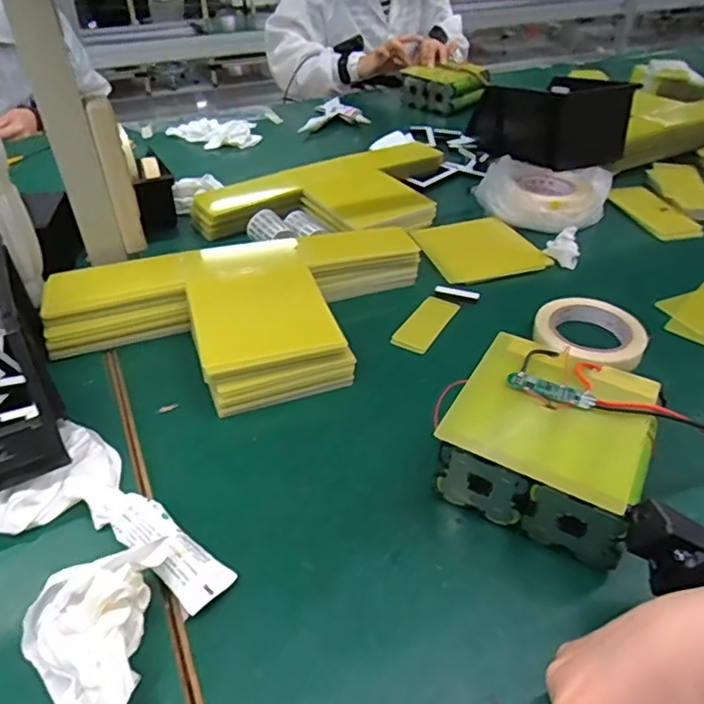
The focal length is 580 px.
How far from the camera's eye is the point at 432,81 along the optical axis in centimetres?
112.2

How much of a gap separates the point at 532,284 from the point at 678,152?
0.540 m

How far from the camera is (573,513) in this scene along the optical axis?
15.77 inches

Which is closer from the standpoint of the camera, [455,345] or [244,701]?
[244,701]

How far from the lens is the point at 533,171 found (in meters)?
0.859

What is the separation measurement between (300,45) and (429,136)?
17.54 inches

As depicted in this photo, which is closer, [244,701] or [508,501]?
[244,701]

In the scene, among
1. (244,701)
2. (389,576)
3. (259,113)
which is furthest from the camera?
(259,113)

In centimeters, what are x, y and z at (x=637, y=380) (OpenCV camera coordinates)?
(22.8, 2.2, 46.4)

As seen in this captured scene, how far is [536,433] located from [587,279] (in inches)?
15.01

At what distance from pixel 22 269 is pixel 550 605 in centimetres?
59.3

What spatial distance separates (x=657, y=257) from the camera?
0.773 metres

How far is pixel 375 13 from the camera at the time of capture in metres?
1.298

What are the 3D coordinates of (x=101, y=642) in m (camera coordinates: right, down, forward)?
(-0.148, 0.171, 0.345)

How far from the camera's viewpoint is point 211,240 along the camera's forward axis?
2.571 ft

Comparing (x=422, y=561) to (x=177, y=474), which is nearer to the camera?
(x=422, y=561)

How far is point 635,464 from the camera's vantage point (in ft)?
1.330

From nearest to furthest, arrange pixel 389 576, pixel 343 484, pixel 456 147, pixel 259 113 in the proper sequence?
pixel 389 576 → pixel 343 484 → pixel 456 147 → pixel 259 113

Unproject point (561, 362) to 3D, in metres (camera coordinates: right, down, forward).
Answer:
(0.173, 0.008, 0.479)

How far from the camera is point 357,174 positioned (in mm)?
862

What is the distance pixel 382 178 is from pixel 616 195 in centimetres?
35.5

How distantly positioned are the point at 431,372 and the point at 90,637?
0.371 meters

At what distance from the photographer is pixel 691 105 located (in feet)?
3.413
